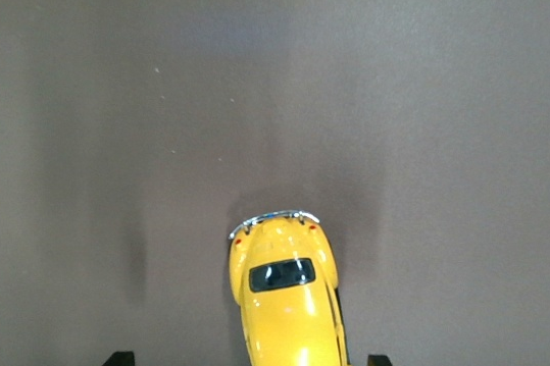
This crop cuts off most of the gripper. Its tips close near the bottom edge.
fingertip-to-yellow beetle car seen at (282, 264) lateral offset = Right 11 millimeters.
